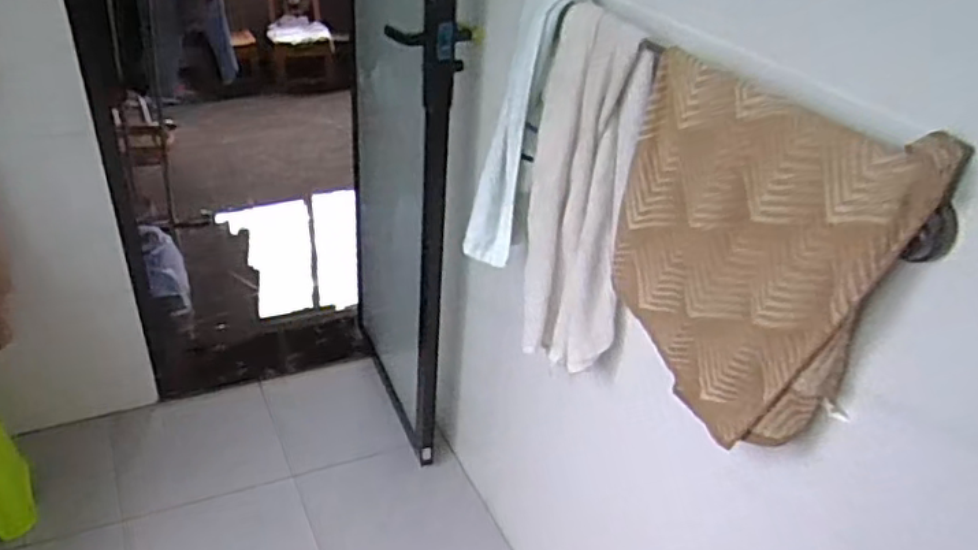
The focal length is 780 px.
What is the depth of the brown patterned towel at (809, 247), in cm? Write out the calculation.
Opposite edges: (824, 113), (718, 446)
Real span ≈ 35.4 cm
Span in pixels = sqrt((824 - 718)^2 + (446 - 113)^2) = 349 px
Depth = focal length * real span / span in pixels = 780 * 35.4 / 349 = 79.1 cm
